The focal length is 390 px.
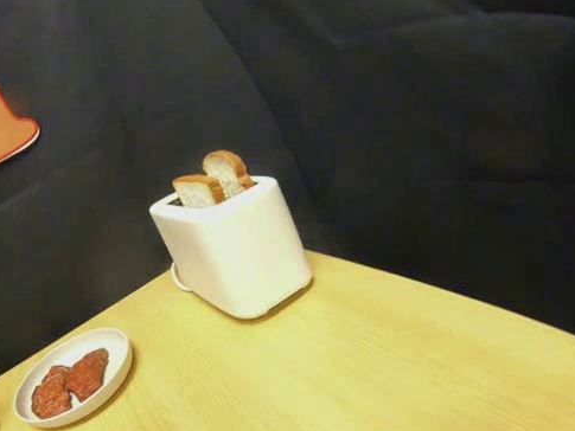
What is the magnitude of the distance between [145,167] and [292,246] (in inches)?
15.00

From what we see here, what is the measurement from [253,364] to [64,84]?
0.63 meters

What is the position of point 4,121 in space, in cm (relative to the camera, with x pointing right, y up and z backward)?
(-46.9, 22.6, -52.6)

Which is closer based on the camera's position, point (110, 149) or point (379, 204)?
point (110, 149)

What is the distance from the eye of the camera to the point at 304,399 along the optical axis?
31.7cm

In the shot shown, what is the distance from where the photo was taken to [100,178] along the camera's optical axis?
0.64m

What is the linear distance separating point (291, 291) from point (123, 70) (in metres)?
0.56

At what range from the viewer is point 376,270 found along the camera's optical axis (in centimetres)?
49.3

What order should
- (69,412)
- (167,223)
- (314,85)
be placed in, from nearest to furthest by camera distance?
(69,412) < (167,223) < (314,85)

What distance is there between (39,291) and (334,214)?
64.1 cm

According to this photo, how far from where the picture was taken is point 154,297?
24.44 inches

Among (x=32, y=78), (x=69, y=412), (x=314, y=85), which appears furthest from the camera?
(x=314, y=85)

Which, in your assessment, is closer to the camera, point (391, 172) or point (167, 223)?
point (167, 223)

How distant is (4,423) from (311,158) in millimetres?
812

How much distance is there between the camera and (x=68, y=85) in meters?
0.59

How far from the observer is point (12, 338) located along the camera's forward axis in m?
0.54

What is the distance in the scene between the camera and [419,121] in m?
0.64

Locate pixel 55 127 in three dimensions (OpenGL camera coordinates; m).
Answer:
(-0.393, 0.204, -0.582)

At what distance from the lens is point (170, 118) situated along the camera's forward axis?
711mm

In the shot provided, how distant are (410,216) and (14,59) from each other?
2.672 ft

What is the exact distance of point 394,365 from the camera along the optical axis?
0.33 meters

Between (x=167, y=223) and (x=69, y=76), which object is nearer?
(x=167, y=223)

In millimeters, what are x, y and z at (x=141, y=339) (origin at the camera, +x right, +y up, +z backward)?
(-210, -206, -499)
